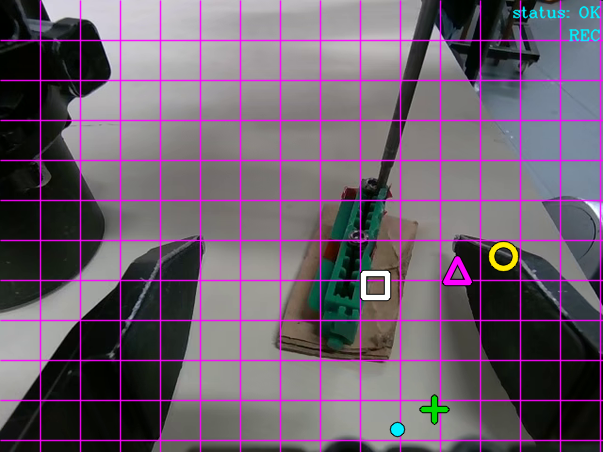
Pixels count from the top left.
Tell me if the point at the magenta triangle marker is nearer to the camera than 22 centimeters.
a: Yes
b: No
a
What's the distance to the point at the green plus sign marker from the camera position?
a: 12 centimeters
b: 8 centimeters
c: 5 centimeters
b
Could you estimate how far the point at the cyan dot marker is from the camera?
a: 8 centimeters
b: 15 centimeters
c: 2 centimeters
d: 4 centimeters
a
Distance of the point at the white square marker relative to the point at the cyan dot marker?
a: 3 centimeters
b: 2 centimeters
a
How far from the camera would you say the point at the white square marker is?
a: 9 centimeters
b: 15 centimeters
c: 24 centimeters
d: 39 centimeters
a
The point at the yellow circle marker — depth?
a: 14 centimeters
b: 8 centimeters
b
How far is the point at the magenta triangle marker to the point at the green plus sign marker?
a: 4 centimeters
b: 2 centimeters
a
